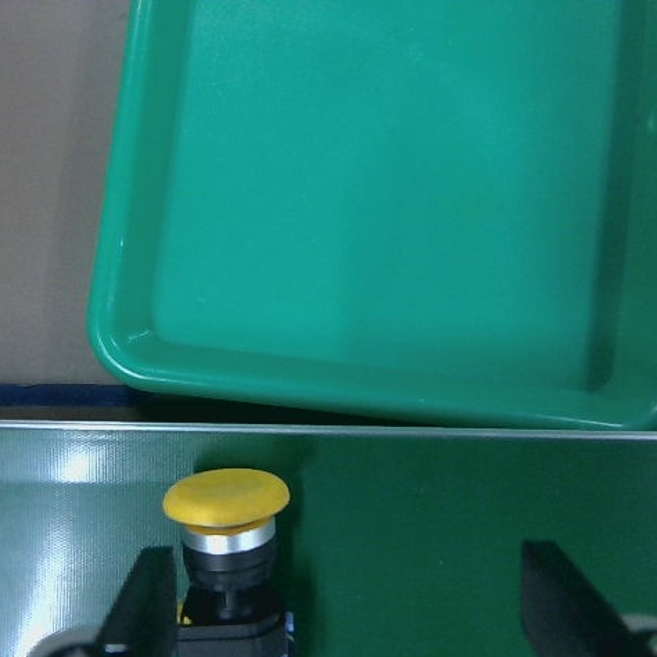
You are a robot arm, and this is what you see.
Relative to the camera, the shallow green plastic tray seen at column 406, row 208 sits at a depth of 0.29 m.
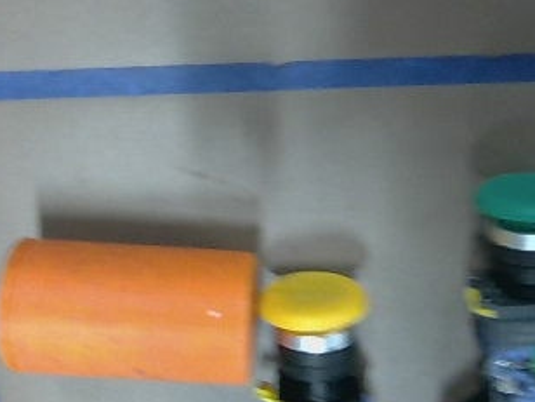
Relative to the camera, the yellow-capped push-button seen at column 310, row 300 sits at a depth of 0.28 m.
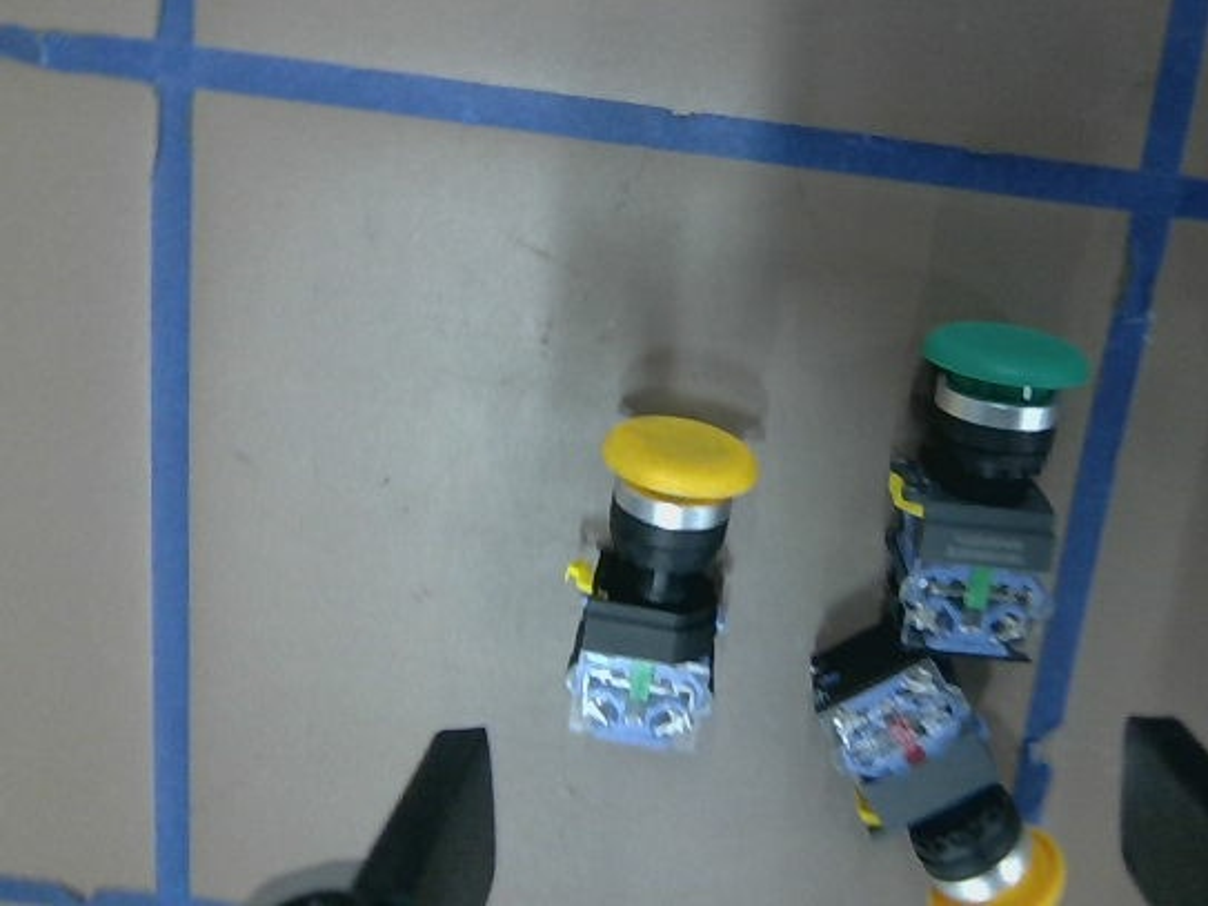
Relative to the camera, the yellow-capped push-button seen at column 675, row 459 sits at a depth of 0.24 m.
